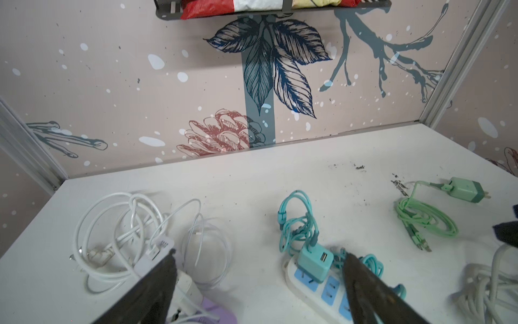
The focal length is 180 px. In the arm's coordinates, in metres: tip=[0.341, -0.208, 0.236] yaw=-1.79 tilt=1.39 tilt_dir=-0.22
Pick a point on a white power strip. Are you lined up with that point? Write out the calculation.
White power strip: pixel (324, 297)
Going straight down, the gripper lands: below the image
Gap right in the image ≈ 0.087 m
Gap up in the image ≈ 0.045 m
Image right, in the arm's axes = (cos(yaw), sin(yaw)) = (cos(-1.79), sin(-1.79)) = (-0.217, -0.976)
Image up, in the arm's axes = (-sin(yaw), cos(yaw)) = (0.976, -0.217)
Move = gap right × image right + gap up × image up = 0.087 × (-0.217, -0.976) + 0.045 × (0.976, -0.217) = (0.025, -0.095) m
New position = tip + move = (0.341, -0.208) + (0.025, -0.095) = (0.366, -0.303) m
Distance to move = √(0.025² + (-0.095)²) = 0.098 m
Lined up (within 0.02 m)? 0.098 ≥ 0.02, so no
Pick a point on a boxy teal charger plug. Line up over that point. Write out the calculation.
Boxy teal charger plug: pixel (315, 257)
Going straight down, the gripper lands: below the image
Gap right in the image ≈ 0.074 m
Gap up in the image ≈ 0.073 m
Image right, in the arm's axes = (cos(yaw), sin(yaw)) = (cos(-1.79), sin(-1.79)) = (-0.217, -0.976)
Image up, in the arm's axes = (-sin(yaw), cos(yaw)) = (0.976, -0.217)
Move = gap right × image right + gap up × image up = 0.074 × (-0.217, -0.976) + 0.073 × (0.976, -0.217) = (0.055, -0.088) m
New position = tip + move = (0.341, -0.208) + (0.055, -0.088) = (0.396, -0.296) m
Distance to move = √(0.055² + (-0.088)²) = 0.104 m
Lined up already (within 0.02 m)? 0.104 ≥ 0.02, so no
